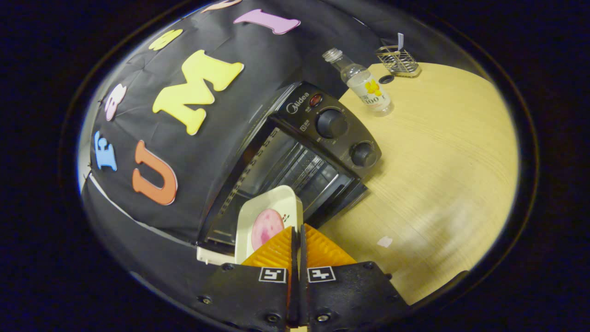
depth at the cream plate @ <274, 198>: 197 mm.
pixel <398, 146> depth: 215 mm.
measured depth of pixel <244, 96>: 445 mm.
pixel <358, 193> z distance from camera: 217 mm.
